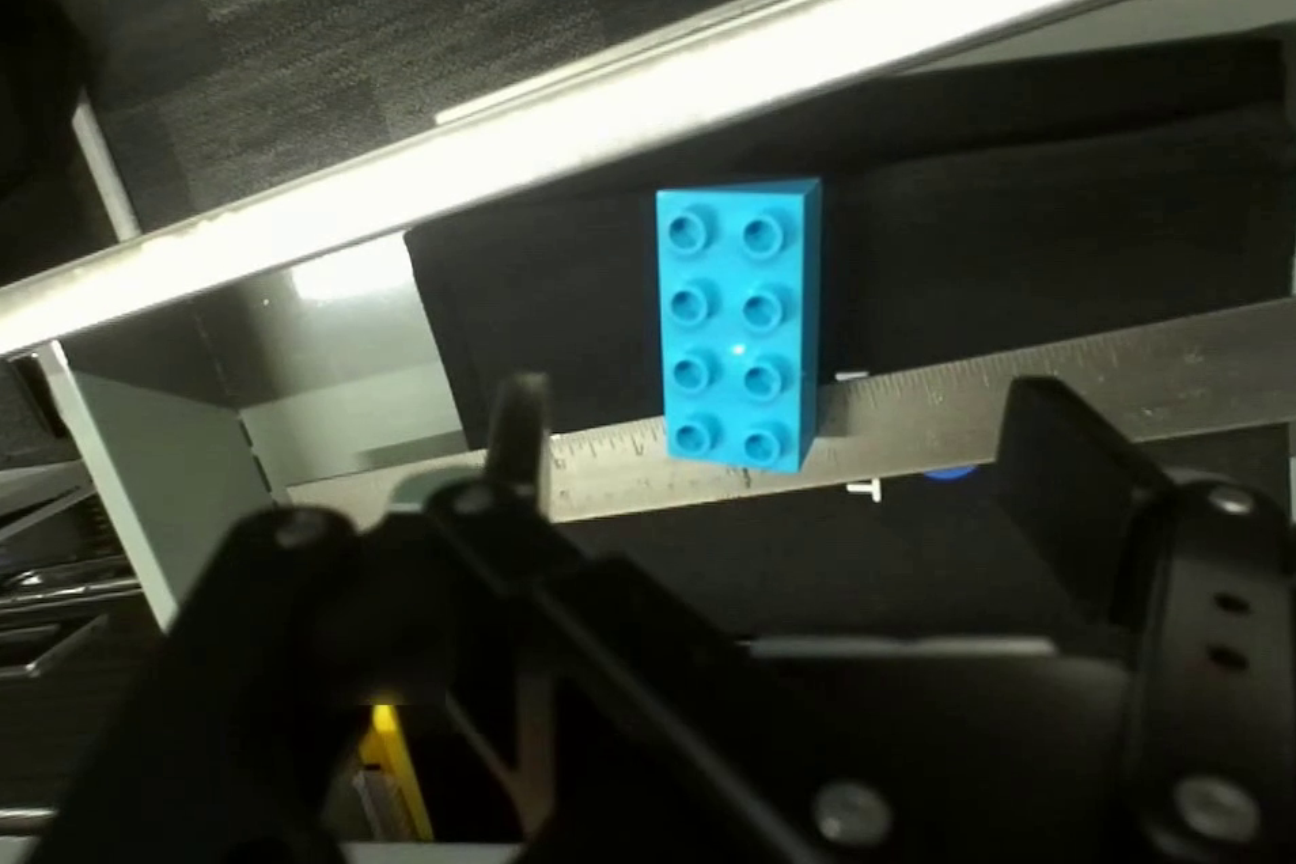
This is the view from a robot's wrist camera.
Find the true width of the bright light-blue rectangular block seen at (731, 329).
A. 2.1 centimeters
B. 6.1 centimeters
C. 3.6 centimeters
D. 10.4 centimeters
C
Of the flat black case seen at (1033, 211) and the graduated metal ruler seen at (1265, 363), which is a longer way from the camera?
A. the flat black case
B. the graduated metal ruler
A
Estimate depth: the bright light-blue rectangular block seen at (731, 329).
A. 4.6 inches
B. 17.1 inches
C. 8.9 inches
C
